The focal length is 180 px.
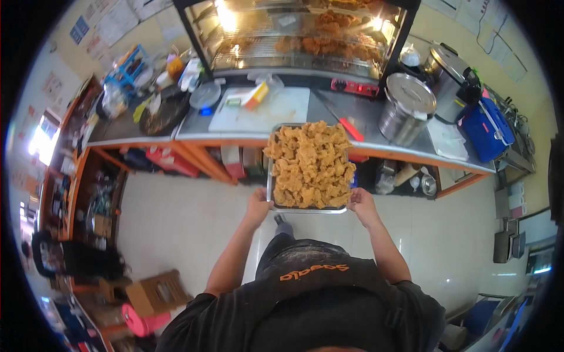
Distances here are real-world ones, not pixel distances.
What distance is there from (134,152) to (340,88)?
6.310 ft

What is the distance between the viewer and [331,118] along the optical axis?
2.538ft

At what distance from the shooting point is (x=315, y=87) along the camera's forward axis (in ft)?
2.61

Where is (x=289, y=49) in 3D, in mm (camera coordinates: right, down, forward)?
(13, -596, 682)

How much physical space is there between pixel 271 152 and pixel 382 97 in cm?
67.2

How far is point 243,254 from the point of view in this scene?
0.43m

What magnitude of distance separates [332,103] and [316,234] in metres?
1.02

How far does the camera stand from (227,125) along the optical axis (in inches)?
29.73

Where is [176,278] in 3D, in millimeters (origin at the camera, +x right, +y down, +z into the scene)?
(-1060, 958, 1302)

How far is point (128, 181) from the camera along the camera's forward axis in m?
1.72

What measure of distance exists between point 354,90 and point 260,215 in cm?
70.2

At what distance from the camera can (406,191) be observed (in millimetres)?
1345

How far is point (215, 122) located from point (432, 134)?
1089 mm

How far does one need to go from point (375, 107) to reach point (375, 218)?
2.028 ft

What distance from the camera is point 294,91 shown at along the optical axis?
785 mm

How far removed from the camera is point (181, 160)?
114.5 centimetres

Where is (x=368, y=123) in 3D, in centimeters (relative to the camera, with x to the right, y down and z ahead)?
(38.0, -25.7, 75.5)

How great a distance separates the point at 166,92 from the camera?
83.0 cm

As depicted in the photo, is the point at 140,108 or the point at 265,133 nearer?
the point at 265,133
